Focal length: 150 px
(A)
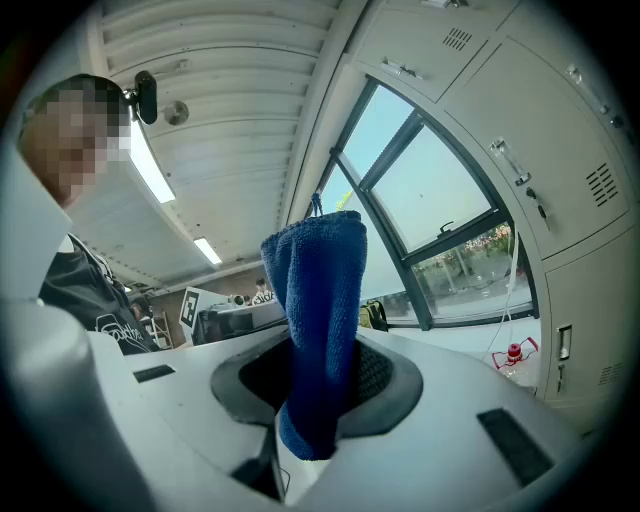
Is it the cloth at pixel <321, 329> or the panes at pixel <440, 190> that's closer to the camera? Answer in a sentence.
The nearer one is the cloth.
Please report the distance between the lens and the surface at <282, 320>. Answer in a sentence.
That's 17.6cm.
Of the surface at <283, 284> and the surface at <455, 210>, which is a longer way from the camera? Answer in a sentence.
I think the surface at <455, 210>.
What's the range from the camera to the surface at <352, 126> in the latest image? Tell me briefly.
Estimated at 132.8cm.
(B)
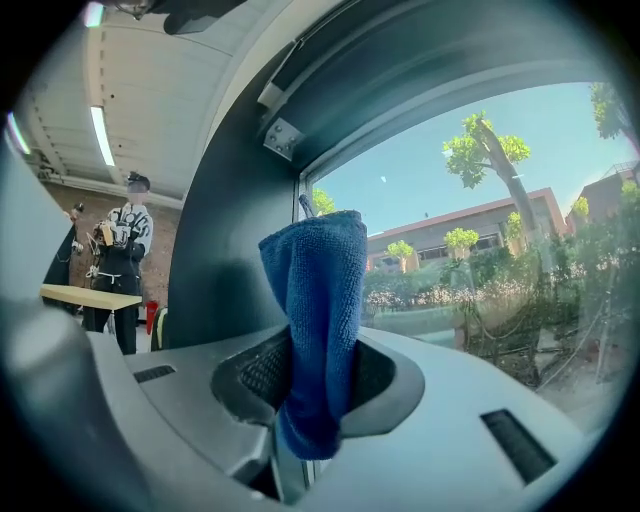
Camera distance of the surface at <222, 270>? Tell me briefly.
Depth: 11.2cm.
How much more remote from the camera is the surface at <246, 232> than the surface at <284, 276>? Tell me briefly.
Around 4.0cm, I think.
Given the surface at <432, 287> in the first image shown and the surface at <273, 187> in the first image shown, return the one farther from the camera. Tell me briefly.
Farther: the surface at <273, 187> in the first image shown
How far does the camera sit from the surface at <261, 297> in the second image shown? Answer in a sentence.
That's 13.4cm.
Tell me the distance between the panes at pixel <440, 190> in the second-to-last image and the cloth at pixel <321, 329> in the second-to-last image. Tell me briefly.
approx 124.5cm
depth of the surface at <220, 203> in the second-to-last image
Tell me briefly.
Roughly 212.3cm from the viewpoint.
